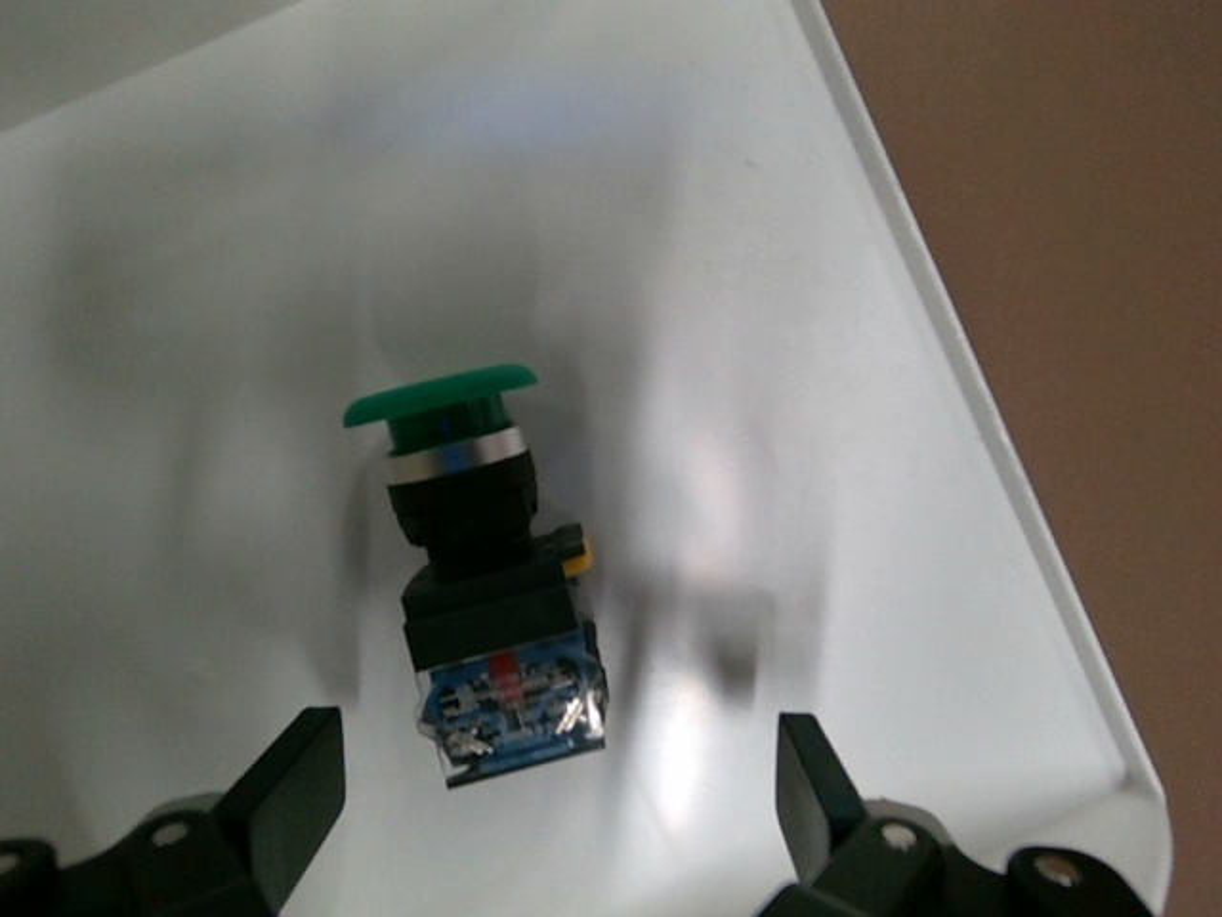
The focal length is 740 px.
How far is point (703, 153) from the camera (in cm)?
17.2
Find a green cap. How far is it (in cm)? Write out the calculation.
Location: (447, 409)
Opposite edges: (434, 379), (449, 442)
Size in the image = √((449 − 434)² + (442 − 379)²) = 65 px
Real size ≈ 1.2 cm
Depth = focal length × real size ÷ size in the image = 740 × 1.2 ÷ 65 = 13.7 cm
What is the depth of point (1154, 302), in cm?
21.4
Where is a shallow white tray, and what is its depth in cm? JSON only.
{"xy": [354, 199], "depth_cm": 16.9}
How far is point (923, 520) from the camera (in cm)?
18.0
